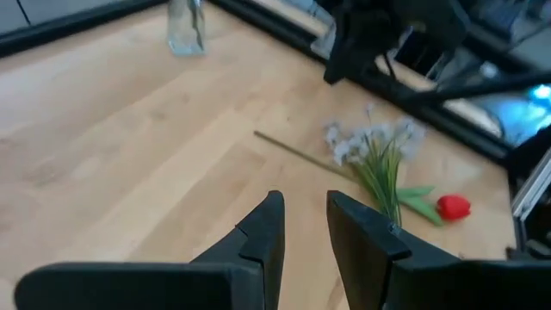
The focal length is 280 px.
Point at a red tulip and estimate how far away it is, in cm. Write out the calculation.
Pixel: (454, 206)
Opposite edges: (437, 207), (469, 207)
Span in the image = 469 - 437 = 32 px
Physical span ≈ 4.4 cm
Distance = focal length · physical span / span in the image = 280 · 4.4 / 32 = 38.5 cm
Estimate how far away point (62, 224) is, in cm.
25.6
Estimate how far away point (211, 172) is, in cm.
33.6
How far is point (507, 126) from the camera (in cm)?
60.5
